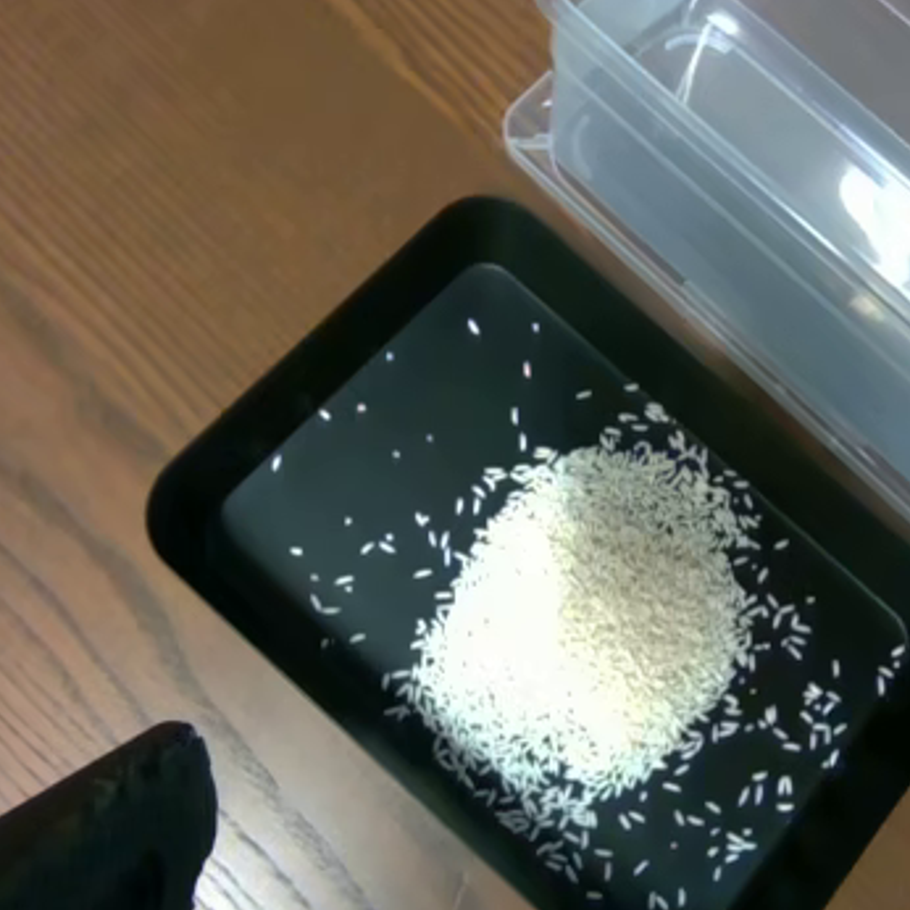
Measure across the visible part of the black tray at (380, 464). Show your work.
True span ≈ 28.3 cm
Edge pixels: (301, 344), (860, 851)
Apparent span = sqrt((860 - 301)^2 + (851 - 344)^2) = 755 px
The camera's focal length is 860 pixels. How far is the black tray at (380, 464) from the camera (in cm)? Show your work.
Depth = focal length * true span / apparent span = 860 * 28.3 / 755 = 32.2 cm
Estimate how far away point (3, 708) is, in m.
0.31
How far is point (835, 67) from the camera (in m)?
0.39
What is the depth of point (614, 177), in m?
0.36
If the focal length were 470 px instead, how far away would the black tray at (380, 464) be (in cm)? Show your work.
Depth = focal length * true span / apparent span = 470 * 28.3 / 755 = 17.6 cm
